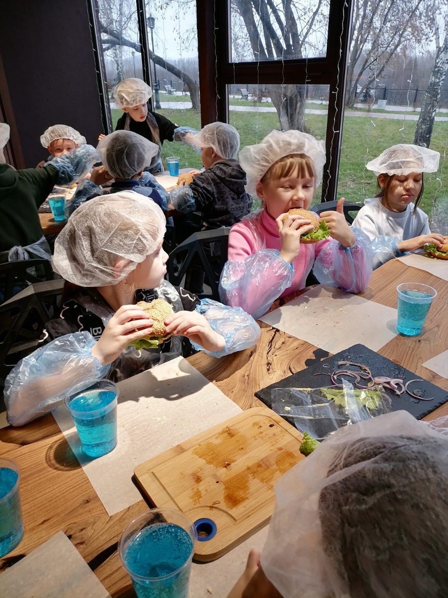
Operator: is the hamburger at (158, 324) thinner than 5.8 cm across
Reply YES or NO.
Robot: NO
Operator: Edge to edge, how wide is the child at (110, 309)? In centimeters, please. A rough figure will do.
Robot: It measures about 30 cm.
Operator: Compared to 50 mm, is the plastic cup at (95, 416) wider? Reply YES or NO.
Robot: YES
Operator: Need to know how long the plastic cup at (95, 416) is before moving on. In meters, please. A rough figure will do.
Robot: That's around 0.11 m.
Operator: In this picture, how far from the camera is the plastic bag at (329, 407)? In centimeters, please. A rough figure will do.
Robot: I'd estimate 89 cm.
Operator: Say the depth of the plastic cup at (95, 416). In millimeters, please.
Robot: It's about 783 mm away.
